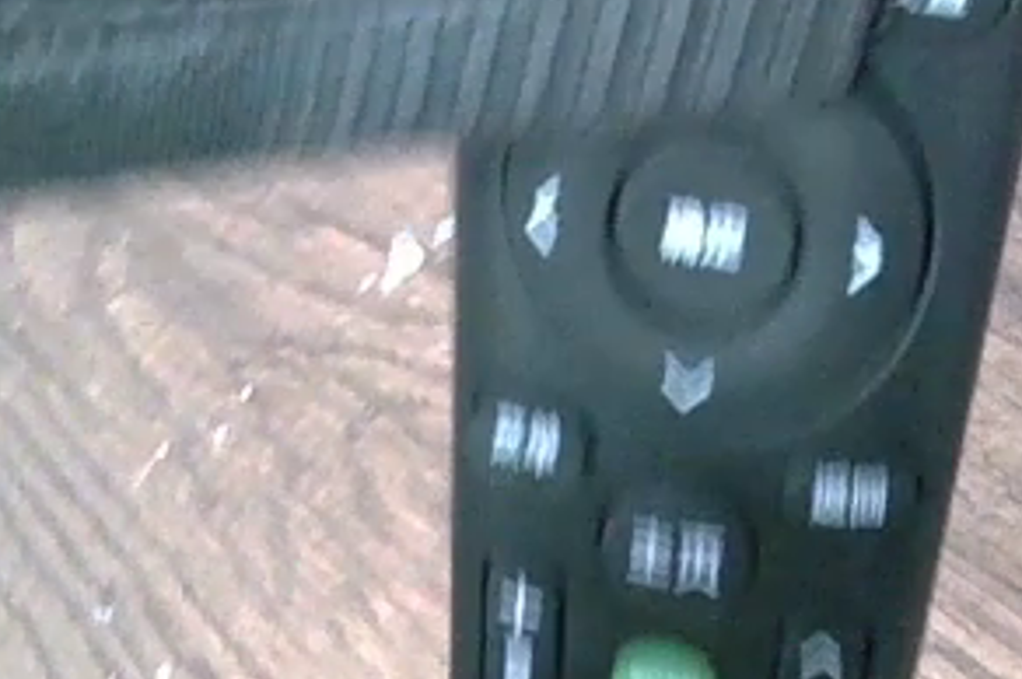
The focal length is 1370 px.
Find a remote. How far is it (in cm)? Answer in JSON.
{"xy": [722, 323], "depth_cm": 9.2}
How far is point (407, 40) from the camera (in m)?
0.076
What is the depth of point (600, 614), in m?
0.104
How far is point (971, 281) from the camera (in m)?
0.091
